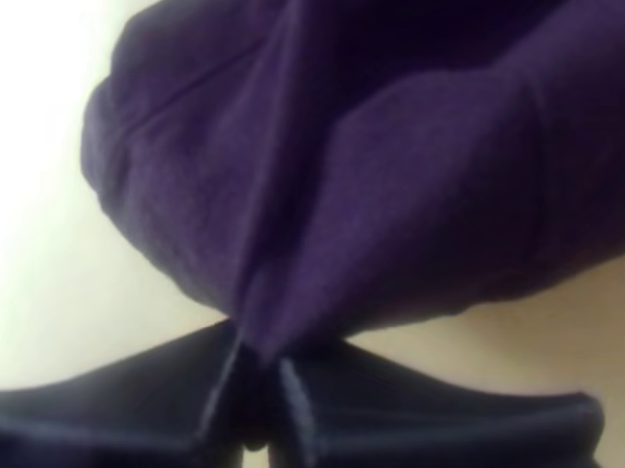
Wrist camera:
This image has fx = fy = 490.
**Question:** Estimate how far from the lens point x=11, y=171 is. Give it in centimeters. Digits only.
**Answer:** 26.1

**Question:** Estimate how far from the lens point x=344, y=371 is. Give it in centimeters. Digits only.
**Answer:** 6.9

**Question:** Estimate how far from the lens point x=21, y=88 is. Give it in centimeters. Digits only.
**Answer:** 26.2

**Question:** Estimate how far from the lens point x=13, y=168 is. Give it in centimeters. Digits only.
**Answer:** 26.1

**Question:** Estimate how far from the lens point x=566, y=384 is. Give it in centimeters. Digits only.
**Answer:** 16.1

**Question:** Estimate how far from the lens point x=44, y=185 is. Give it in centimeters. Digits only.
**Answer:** 25.0

